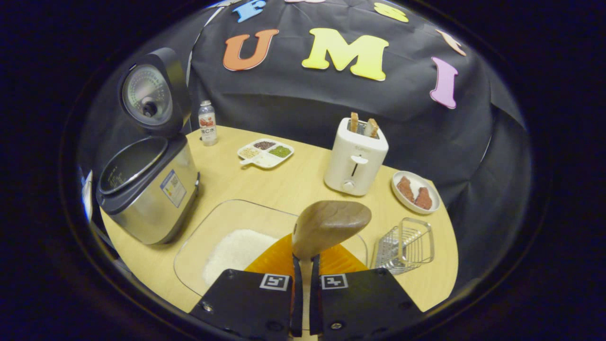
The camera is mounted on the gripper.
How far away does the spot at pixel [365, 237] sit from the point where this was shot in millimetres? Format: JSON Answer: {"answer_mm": 269}
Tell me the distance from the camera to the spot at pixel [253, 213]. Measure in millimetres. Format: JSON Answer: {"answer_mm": 296}
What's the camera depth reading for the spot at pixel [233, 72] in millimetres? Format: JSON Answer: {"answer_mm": 519}
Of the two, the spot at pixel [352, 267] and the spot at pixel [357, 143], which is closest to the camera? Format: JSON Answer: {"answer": "spot at pixel [352, 267]"}
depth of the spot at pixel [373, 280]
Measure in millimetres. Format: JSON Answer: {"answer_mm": 55}
